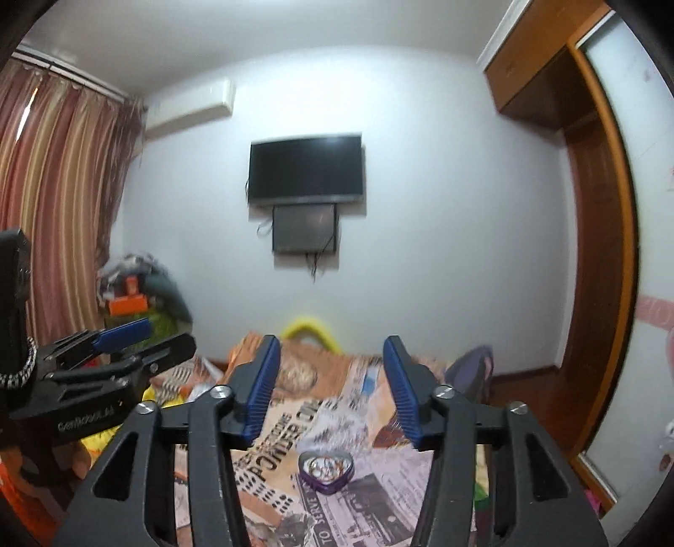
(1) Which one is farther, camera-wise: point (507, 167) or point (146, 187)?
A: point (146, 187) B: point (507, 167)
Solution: A
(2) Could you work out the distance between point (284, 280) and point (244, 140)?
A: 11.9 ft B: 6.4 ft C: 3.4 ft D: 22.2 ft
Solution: C
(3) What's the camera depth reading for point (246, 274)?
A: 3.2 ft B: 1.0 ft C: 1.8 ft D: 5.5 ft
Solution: D
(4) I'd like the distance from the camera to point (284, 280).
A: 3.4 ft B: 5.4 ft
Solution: B
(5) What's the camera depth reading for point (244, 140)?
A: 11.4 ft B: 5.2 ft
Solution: B
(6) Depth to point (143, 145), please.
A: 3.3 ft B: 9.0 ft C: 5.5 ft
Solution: C
